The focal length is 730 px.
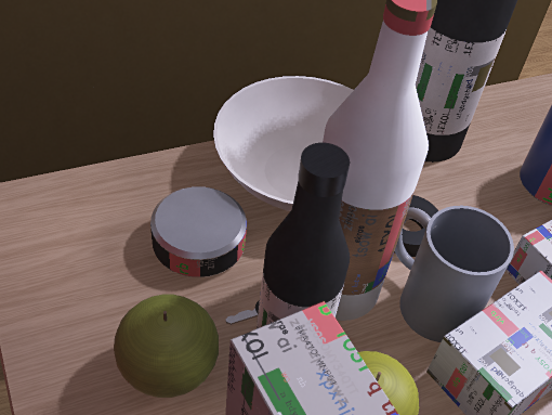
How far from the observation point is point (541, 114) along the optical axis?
0.855 m

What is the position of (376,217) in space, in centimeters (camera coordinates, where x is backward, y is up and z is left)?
(-53.5, -0.7, -7.4)

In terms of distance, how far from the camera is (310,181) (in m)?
0.440

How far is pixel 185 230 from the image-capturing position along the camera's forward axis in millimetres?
650

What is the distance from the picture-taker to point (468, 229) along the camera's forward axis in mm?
621

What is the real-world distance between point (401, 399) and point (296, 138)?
1.129 ft

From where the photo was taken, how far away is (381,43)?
1.508 ft

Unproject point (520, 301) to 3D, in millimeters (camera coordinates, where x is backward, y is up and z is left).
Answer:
(-596, -79, -204)

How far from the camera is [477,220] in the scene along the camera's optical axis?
24.00 inches

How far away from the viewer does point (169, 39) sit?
969 mm

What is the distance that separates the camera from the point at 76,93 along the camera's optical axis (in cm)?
97.9

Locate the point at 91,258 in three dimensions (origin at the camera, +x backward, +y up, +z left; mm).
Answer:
(-665, -46, 165)

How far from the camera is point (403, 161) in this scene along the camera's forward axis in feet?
1.644
